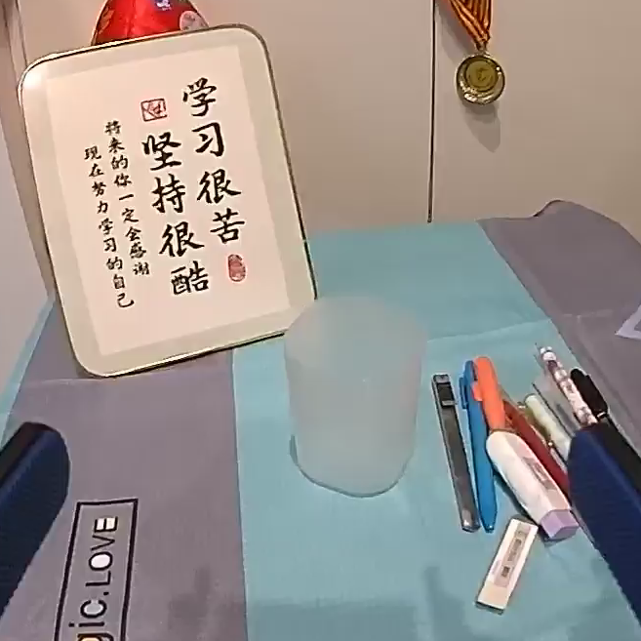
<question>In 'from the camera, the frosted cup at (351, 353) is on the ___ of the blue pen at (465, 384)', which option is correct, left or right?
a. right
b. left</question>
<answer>b</answer>
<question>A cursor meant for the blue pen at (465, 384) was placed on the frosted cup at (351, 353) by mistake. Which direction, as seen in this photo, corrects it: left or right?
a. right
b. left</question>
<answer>a</answer>
